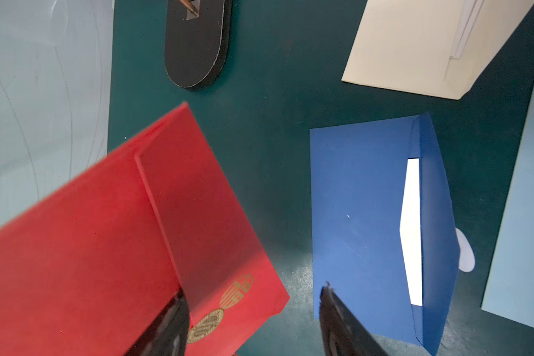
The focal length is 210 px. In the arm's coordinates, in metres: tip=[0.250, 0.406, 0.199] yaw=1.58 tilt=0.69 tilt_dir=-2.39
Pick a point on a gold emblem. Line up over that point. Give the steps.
Gold emblem: pixel (230, 298)
Going straight down, the gripper lands at: (323, 232)
Gap right in the picture ≈ -0.025 m
Gap up in the picture ≈ -0.013 m
Picture right, in the arm's axes = (cos(yaw), sin(yaw)) = (cos(1.58), sin(1.58)) = (-0.009, 1.000)
Picture up, in the arm's axes = (-sin(yaw), cos(yaw)) = (-1.000, -0.009)
Move = gap right × picture right + gap up × picture up = -0.025 × (-0.009, 1.000) + (-0.013) × (-1.000, -0.009) = (0.013, -0.025) m
Target = tip + move = (0.250, 0.406) + (0.013, -0.025) = (0.263, 0.381) m
Length of the move = √(0.013² + (-0.025)²) = 0.028 m
Lined up already (within 0.02 m)? 0.028 ≥ 0.02, so no
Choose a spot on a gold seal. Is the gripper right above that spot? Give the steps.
Gold seal: pixel (209, 322)
Going straight down, the gripper lands at: (323, 232)
Gap right in the picture ≈ -0.036 m
Gap up in the picture ≈ -0.027 m
Picture right, in the arm's axes = (cos(yaw), sin(yaw)) = (cos(1.58), sin(1.58)) = (-0.009, 1.000)
Picture up, in the arm's axes = (-sin(yaw), cos(yaw)) = (-1.000, -0.009)
Move = gap right × picture right + gap up × picture up = -0.036 × (-0.009, 1.000) + (-0.027) × (-1.000, -0.009) = (0.027, -0.036) m
Target = tip + move = (0.250, 0.406) + (0.027, -0.036) = (0.277, 0.370) m
Length of the move = √(0.027² + (-0.036)²) = 0.045 m
Lined up (within 0.02 m)? 0.045 ≥ 0.02, so no
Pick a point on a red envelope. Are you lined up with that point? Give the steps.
Red envelope: pixel (57, 291)
Going straight down, the gripper lands at: (323, 232)
Gap right in the picture ≈ -0.036 m
Gap up in the picture ≈ 0.019 m, ignoring height (the point only appears below the landing spot because of the viewpoint)
Picture right, in the arm's axes = (cos(yaw), sin(yaw)) = (cos(1.58), sin(1.58)) = (-0.009, 1.000)
Picture up, in the arm's axes = (-sin(yaw), cos(yaw)) = (-1.000, -0.009)
Move = gap right × picture right + gap up × picture up = -0.036 × (-0.009, 1.000) + 0.019 × (-1.000, -0.009) = (-0.019, -0.036) m
Target = tip + move = (0.250, 0.406) + (-0.019, -0.036) = (0.231, 0.370) m
Length of the move = √((-0.019)² + (-0.036)²) = 0.041 m
Lined up (within 0.02 m)? 0.041 ≥ 0.02, so no
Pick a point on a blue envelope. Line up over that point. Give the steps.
Blue envelope: pixel (366, 157)
Going straight down, the gripper lands at: (323, 232)
Gap right in the picture ≈ 0.046 m
Gap up in the picture ≈ 0.083 m
Picture right, in the arm's axes = (cos(yaw), sin(yaw)) = (cos(1.58), sin(1.58)) = (-0.009, 1.000)
Picture up, in the arm's axes = (-sin(yaw), cos(yaw)) = (-1.000, -0.009)
Move = gap right × picture right + gap up × picture up = 0.046 × (-0.009, 1.000) + 0.083 × (-1.000, -0.009) = (-0.083, 0.045) m
Target = tip + move = (0.250, 0.406) + (-0.083, 0.045) = (0.167, 0.451) m
Length of the move = √((-0.083)² + 0.045²) = 0.094 m
Lined up already (within 0.02 m)? 0.094 ≥ 0.02, so no
